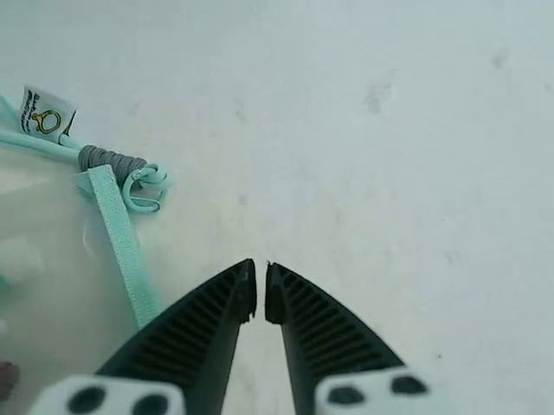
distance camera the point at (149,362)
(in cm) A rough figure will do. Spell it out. eight centimetres
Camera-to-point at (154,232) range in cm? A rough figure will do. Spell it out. twenty-two centimetres
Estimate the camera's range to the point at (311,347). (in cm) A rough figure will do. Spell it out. nine centimetres
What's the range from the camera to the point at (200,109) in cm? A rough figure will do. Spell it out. twenty-seven centimetres
